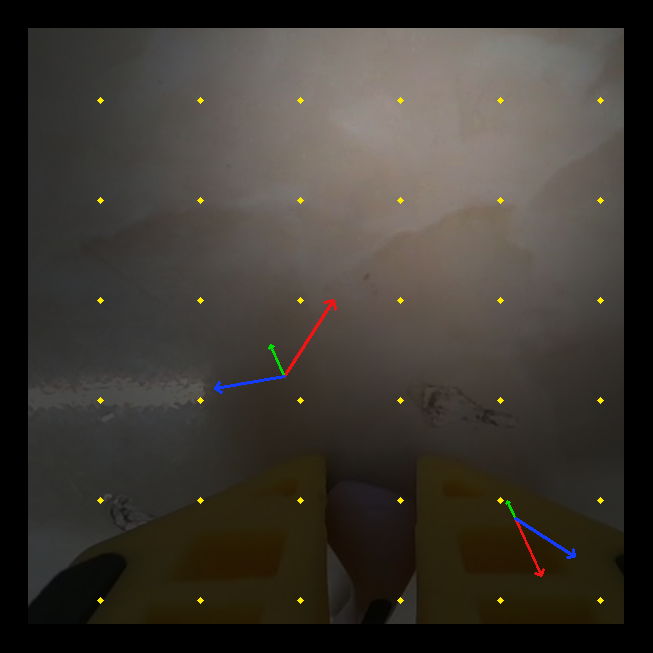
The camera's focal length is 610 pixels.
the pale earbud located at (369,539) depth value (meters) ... 0.09
